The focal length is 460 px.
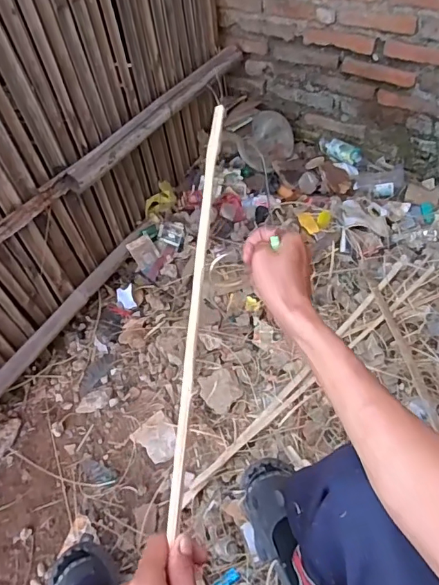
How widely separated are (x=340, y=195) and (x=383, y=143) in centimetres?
23.5

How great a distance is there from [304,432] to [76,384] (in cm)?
60.4

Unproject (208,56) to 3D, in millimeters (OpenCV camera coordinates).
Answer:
(-34, -767, 1499)

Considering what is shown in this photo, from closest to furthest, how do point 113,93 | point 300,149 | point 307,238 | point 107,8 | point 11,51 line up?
point 11,51 → point 107,8 → point 113,93 → point 307,238 → point 300,149

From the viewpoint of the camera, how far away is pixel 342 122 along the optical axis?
1541 mm

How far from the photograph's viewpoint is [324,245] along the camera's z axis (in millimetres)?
1335

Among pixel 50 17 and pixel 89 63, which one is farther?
pixel 89 63

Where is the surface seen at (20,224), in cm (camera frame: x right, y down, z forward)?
(-46.0, -15.9, 107.0)

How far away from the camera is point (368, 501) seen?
431 mm

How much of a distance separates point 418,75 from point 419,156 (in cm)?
25.1

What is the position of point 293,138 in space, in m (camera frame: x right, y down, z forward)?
(0.264, -0.547, 1.641)

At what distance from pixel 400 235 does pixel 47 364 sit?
3.555ft

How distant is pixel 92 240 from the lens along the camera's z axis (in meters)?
1.31

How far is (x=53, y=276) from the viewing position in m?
1.20

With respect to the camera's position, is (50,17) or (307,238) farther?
(307,238)

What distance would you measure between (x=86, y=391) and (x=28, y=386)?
16.6 centimetres

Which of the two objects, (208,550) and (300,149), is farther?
(300,149)

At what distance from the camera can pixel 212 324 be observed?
124.4 centimetres

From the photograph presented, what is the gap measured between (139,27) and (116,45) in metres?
0.10

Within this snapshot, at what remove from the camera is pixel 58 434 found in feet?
3.75

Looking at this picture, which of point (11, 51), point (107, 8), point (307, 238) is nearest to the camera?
point (11, 51)

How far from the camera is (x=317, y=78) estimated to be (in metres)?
1.50

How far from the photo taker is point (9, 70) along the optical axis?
0.94 metres
